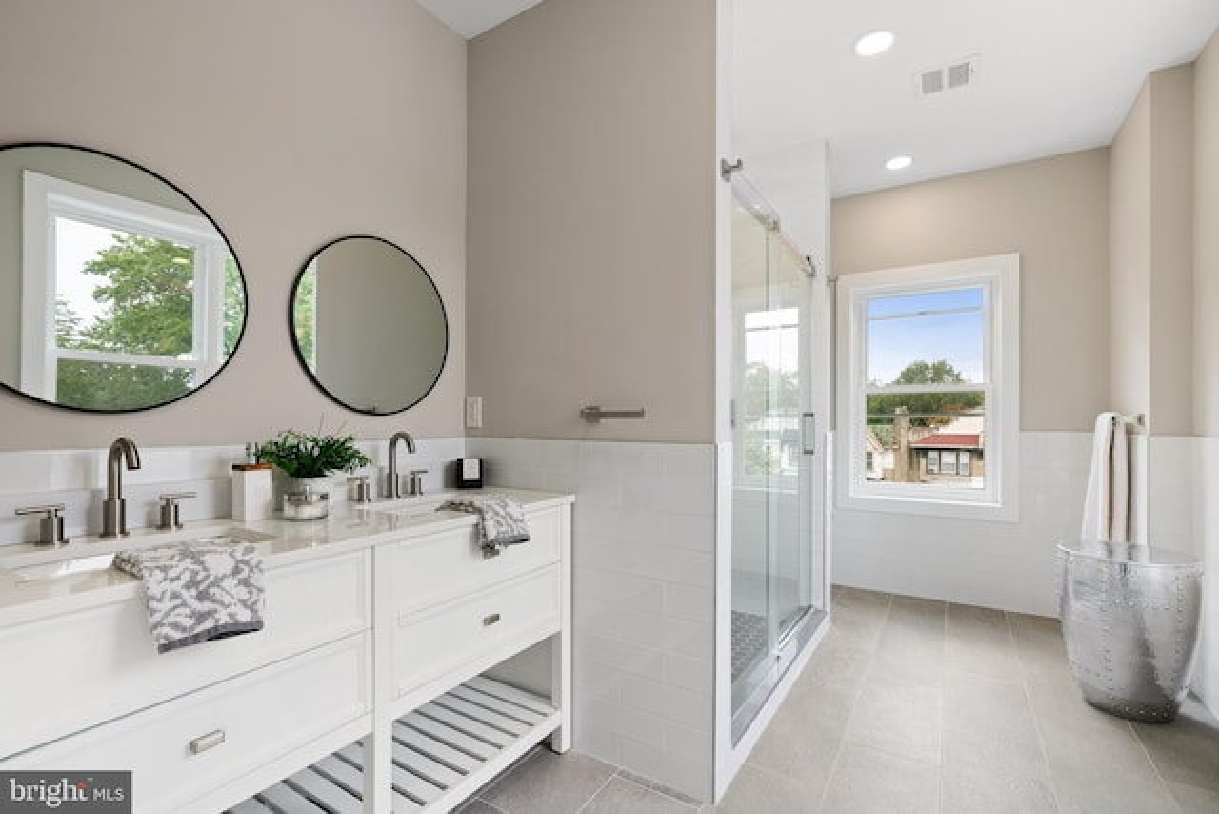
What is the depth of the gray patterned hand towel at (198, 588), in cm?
97.8
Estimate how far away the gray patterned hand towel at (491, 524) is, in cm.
161.8
